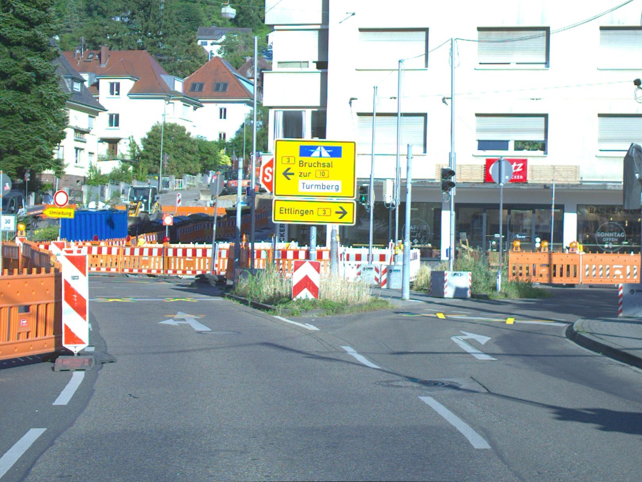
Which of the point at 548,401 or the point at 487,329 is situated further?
the point at 487,329

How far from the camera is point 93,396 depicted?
12.8 m

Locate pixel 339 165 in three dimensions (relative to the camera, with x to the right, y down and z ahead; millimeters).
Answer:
(373, -1538, 28271)

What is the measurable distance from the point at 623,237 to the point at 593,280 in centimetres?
649

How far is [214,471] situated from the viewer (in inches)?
349

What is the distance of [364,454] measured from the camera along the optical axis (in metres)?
9.68

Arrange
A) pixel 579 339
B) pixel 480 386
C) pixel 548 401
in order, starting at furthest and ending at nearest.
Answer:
pixel 579 339, pixel 480 386, pixel 548 401

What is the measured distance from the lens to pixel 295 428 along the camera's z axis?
1075cm

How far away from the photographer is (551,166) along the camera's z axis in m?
46.0

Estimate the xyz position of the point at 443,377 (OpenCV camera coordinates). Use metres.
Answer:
(1.34, 1.48, 15.00)

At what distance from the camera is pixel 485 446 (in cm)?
1000

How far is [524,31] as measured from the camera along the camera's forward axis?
47.8 m

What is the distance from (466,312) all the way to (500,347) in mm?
7484

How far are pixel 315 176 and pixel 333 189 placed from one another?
46 cm

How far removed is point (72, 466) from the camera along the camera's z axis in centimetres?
912

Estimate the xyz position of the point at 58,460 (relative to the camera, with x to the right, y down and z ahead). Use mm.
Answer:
(-1748, 1452, 9193)

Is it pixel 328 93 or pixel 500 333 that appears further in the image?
pixel 328 93

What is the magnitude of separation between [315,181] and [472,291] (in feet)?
18.4

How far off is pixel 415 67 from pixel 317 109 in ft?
13.1

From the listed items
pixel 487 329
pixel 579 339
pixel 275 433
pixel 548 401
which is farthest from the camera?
pixel 487 329

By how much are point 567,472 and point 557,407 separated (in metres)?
3.38

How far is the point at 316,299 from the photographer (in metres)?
25.9
